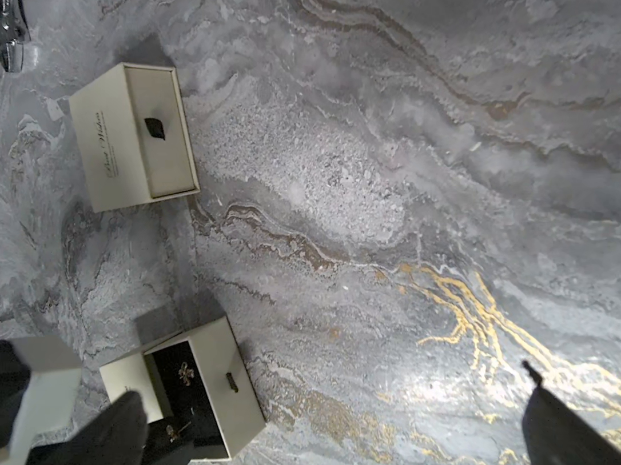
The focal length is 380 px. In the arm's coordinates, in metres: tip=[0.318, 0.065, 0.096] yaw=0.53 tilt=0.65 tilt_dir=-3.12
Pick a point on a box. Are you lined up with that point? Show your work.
Box: at (125, 110)
Going straight down, the gripper lands at: (455, 288)
Offset right in the picture ≈ -0.191 m
Offset up in the picture ≈ 0.073 m
Picture right, in the arm's axes = (cos(yaw), sin(yaw)) = (cos(0.53), sin(0.53)) = (0.863, 0.506)
Picture up, in the arm's axes = (-sin(yaw), cos(yaw)) = (-0.506, 0.863)
Move = offset right × picture right + offset up × picture up = -0.191 × (0.863, 0.506) + 0.073 × (-0.506, 0.863) = (-0.202, -0.034) m
Goal = tip + move = (0.318, 0.065) + (-0.202, -0.034) = (0.116, 0.031) m
Length of the move = √((-0.202)² + (-0.034)²) = 0.205 m
Lined up (within 0.02 m)? 0.205 ≥ 0.02, so no
